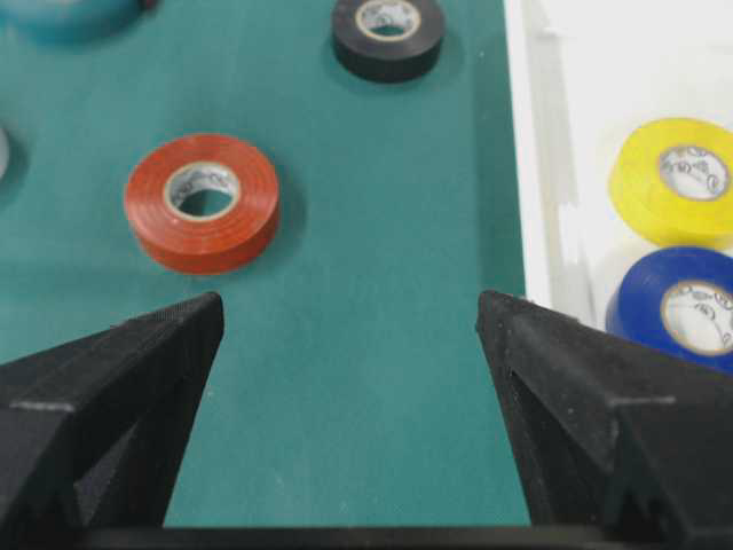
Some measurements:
[request] For my lab report, what is the width of the orange tape? In cm, please. No need to be exact. Number only.
[reply] 7
[request] Which has the lower depth value, the black tape roll at (397, 57) or the orange tape?
[reply] orange tape
[request] How far away does the blue roll at (670, 306) sit from the point where this was shot? In cm, please. No need to be exact. Number only.
[reply] 34
